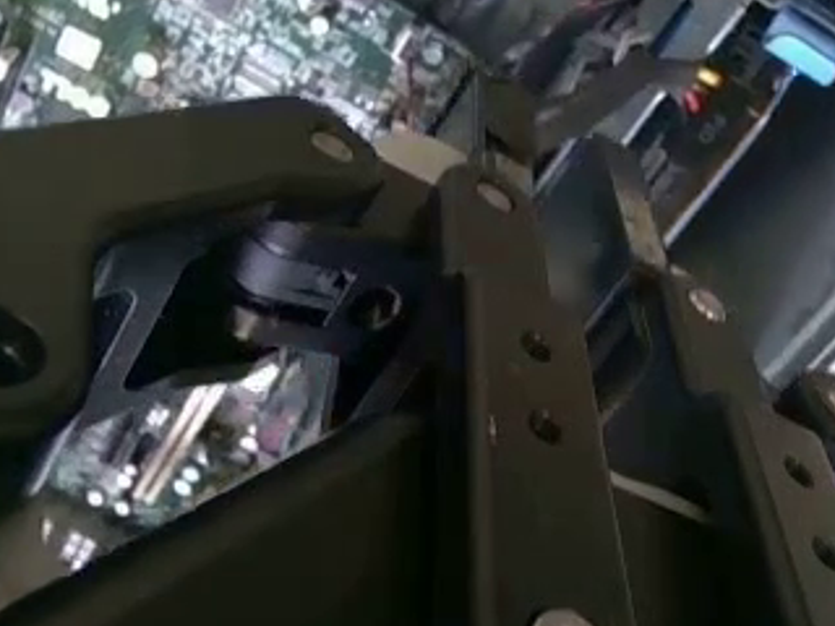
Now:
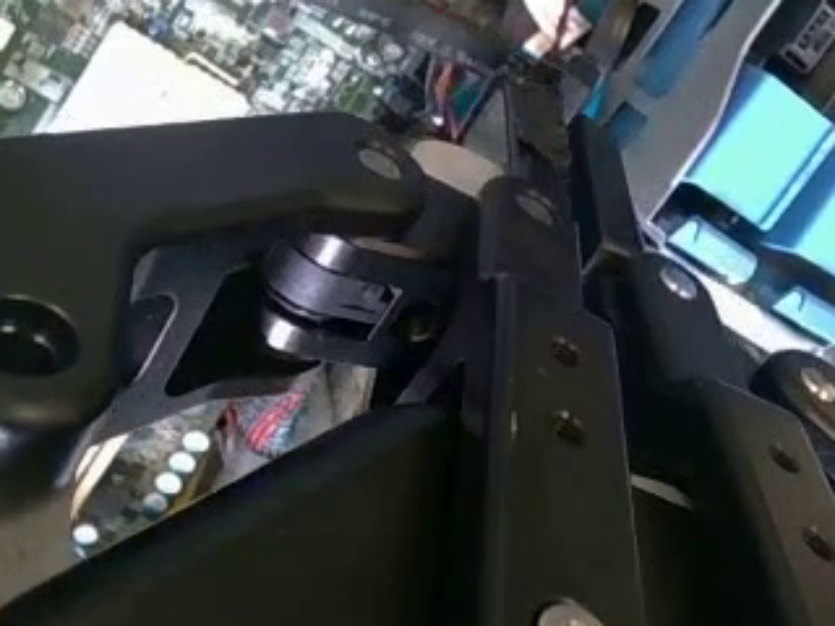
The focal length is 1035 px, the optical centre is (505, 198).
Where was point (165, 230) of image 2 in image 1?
on the gripper
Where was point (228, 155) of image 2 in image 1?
on the gripper
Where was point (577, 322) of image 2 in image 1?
on the gripper
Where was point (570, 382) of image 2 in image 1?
on the gripper
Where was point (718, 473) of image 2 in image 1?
on the gripper
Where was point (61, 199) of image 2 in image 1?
on the gripper
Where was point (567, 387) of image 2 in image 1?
on the gripper
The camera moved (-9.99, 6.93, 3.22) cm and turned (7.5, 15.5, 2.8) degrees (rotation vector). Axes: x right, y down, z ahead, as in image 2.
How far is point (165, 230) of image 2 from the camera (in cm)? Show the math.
Same point in image 1: it moves with the camera, so can't triangulate
Depth ≈ 8.6 cm
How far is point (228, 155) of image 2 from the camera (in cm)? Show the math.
Same point in image 1: it moves with the camera, so can't triangulate
Depth ≈ 9.9 cm
